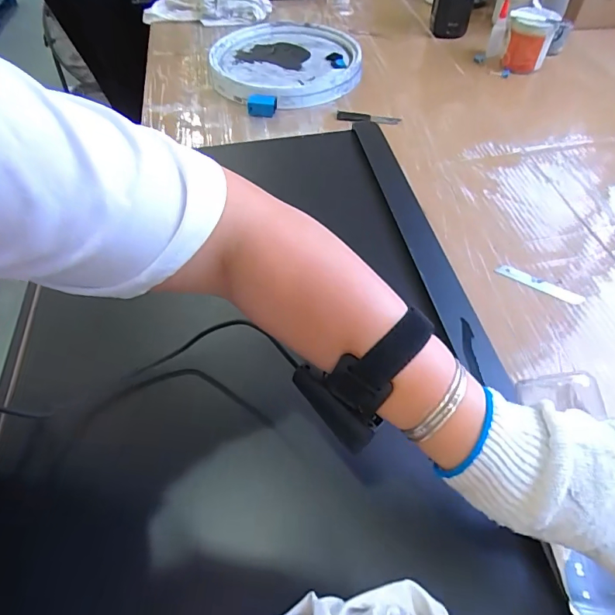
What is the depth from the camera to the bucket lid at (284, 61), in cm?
86.5
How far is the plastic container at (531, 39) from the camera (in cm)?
85.1
